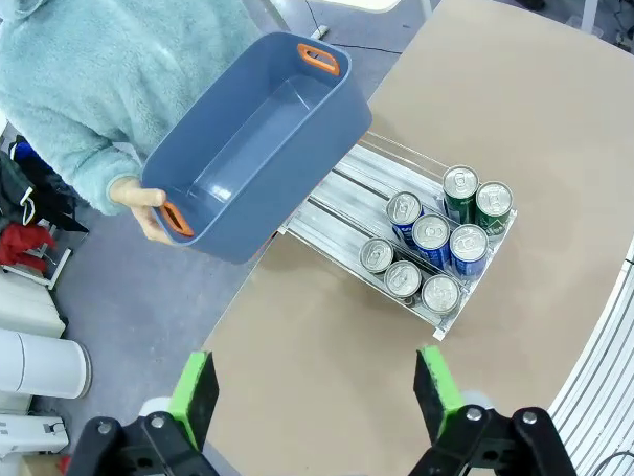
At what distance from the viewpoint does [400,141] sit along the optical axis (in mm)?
703

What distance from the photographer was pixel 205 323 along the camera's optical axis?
1.791 metres

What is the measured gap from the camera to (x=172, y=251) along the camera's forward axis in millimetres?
2015

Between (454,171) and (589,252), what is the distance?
28.8cm

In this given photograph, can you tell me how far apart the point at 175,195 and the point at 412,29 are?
74.46 inches

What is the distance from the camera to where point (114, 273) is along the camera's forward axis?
84.41 inches

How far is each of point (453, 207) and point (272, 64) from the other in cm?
37.2

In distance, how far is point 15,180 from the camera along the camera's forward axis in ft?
5.505

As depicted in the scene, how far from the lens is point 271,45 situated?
0.556 metres

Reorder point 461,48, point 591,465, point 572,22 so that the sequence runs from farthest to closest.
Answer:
point 572,22 > point 461,48 > point 591,465

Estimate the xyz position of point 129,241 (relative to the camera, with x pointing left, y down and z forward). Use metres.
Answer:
(1.183, 0.019, 2.179)

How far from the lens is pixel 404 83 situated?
2.423ft

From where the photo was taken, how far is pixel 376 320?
62.6cm

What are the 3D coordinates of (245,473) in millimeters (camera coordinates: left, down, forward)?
(139, 456, 624)

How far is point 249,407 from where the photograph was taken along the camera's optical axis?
661 mm

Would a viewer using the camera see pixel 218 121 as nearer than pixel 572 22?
Yes

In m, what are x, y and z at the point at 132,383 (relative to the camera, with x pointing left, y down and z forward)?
(1.039, 0.817, 1.839)

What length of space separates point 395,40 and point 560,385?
1979 millimetres

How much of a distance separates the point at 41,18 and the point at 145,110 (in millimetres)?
250

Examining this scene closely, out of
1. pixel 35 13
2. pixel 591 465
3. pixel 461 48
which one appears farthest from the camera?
pixel 461 48

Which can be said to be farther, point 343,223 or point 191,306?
point 191,306

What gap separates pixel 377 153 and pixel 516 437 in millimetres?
669

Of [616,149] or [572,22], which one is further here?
[572,22]
